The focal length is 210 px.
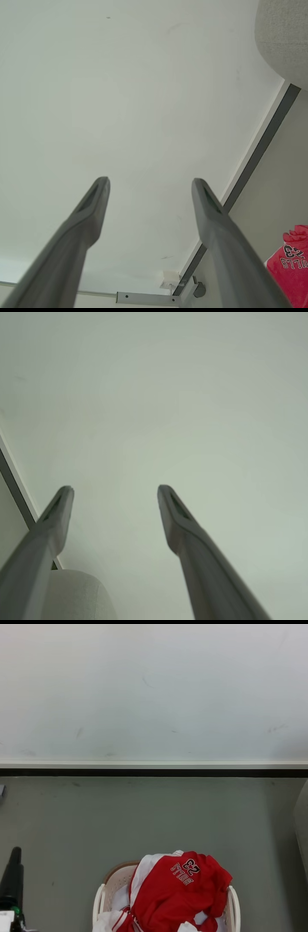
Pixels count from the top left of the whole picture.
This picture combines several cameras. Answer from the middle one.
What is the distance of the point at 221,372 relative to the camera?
632mm

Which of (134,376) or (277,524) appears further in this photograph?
(277,524)

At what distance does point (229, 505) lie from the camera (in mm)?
839

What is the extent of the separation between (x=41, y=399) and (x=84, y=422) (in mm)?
144

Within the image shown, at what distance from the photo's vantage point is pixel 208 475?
772 mm

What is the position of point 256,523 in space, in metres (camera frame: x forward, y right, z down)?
(0.892, 0.396, 0.225)

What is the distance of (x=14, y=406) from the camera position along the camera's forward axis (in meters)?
0.58

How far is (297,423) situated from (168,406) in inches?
15.64

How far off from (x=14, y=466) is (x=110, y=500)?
373mm

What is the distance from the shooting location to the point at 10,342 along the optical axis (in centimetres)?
50.9

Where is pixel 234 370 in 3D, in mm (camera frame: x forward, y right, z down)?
(634, 219, -263)

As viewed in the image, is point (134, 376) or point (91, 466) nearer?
point (134, 376)

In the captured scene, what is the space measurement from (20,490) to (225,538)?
84.3cm

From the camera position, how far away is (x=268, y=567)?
1022 millimetres

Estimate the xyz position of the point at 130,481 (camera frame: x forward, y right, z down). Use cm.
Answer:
(74.6, -8.3, 5.4)

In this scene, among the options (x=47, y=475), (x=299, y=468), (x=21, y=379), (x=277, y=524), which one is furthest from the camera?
(x=277, y=524)

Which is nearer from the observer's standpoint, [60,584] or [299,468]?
[60,584]

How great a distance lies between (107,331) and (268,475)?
0.69 metres

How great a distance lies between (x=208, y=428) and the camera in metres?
0.70

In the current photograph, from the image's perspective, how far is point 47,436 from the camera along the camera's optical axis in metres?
0.64

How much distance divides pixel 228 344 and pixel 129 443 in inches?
14.85

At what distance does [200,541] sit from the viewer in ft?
0.25

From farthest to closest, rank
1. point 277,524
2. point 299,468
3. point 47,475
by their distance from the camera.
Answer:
point 277,524
point 299,468
point 47,475
